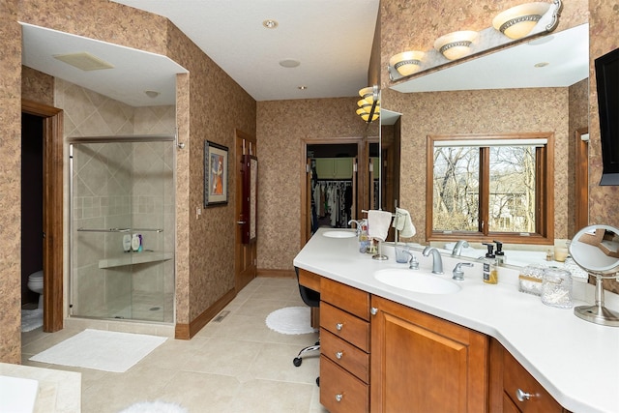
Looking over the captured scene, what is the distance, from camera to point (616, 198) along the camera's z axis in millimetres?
1175

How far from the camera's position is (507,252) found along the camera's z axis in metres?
1.58

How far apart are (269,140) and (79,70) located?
251 cm

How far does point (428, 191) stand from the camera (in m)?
1.90

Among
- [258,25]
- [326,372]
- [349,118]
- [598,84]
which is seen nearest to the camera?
[598,84]

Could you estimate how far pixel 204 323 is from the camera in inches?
121

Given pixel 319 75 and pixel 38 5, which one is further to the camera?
pixel 319 75

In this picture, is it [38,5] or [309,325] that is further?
[309,325]

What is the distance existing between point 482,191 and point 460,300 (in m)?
0.71

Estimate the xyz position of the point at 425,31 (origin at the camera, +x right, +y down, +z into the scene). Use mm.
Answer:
(738, -1118, 1978)

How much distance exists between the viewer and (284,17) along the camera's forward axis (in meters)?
2.48

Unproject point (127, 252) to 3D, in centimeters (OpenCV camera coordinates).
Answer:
(-205, 52, 348)

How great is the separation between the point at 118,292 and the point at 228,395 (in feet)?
7.25

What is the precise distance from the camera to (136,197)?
388cm

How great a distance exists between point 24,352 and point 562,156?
394cm

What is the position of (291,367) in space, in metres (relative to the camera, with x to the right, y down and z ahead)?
(-0.14, 1.22, 2.35)

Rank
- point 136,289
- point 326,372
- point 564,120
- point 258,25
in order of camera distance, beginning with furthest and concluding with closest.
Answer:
point 136,289 → point 258,25 → point 326,372 → point 564,120

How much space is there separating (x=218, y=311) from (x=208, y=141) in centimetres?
184

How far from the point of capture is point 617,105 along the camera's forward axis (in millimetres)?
1071

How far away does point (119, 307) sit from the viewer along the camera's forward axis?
335cm

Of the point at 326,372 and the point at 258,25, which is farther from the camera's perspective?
the point at 258,25

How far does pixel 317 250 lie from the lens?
2375mm

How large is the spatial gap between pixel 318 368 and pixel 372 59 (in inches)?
108
